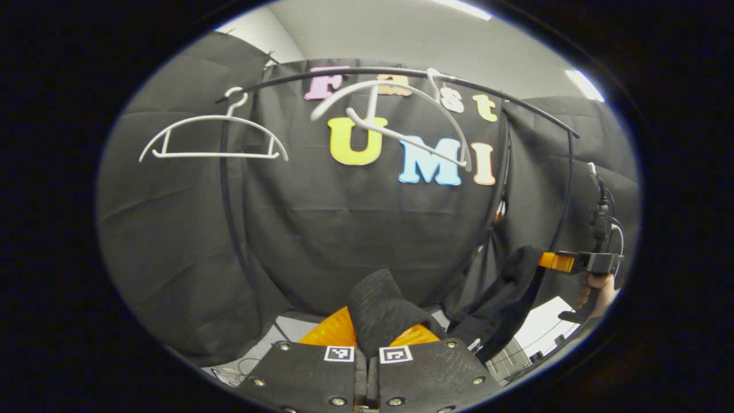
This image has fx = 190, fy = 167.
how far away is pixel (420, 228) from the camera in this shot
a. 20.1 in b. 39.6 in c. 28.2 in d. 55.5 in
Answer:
c
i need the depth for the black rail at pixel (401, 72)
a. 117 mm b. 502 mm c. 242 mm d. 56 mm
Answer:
c
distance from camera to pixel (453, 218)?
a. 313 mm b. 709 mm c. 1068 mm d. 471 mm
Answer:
b
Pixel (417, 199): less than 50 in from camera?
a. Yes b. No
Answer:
a
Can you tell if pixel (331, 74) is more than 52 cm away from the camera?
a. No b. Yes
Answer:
a
